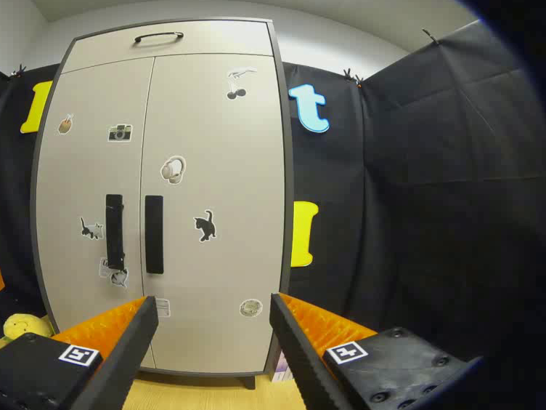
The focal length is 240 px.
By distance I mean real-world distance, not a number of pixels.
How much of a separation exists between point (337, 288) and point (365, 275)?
17.3cm

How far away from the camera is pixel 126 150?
0.34 m

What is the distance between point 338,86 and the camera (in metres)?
1.02

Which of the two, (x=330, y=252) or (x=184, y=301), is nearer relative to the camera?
(x=184, y=301)

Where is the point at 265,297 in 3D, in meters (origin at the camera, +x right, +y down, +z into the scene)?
(-0.005, 0.193, 0.400)

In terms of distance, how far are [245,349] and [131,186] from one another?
1.429 ft

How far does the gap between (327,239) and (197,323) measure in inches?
30.47

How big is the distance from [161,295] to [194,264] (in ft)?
0.33

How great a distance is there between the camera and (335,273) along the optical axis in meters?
1.03

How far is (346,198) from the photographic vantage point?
1.03 meters

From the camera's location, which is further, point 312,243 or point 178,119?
point 312,243

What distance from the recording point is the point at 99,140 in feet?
1.06

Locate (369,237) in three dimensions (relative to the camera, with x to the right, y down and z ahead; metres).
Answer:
(0.415, 0.153, 0.915)

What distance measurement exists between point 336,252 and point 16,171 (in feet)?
5.27

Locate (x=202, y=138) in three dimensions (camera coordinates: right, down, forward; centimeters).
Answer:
(-11.6, -13.0, 37.0)

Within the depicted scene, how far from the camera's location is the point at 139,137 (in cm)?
34.4

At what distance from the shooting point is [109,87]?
324 millimetres

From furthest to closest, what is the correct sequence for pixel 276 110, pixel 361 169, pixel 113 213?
pixel 361 169, pixel 276 110, pixel 113 213

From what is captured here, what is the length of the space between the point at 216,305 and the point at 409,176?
0.78 metres

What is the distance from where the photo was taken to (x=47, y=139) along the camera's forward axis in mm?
296

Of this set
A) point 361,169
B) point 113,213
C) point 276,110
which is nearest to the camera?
point 113,213

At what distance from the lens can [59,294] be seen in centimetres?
31.5

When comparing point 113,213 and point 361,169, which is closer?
point 113,213
